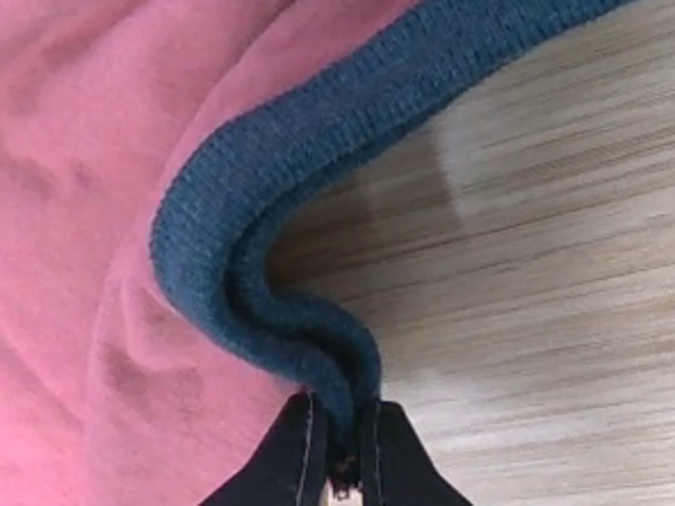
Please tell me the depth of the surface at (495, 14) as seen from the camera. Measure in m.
That's 0.115 m.
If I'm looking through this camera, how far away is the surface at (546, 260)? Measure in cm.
Estimated at 14.1 cm.
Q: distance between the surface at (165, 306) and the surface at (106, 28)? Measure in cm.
The distance is about 4.7 cm.
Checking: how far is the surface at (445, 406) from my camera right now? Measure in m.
The surface at (445, 406) sits about 0.159 m away.
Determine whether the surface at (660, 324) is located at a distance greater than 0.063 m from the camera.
Yes
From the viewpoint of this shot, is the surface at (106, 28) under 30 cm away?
Yes
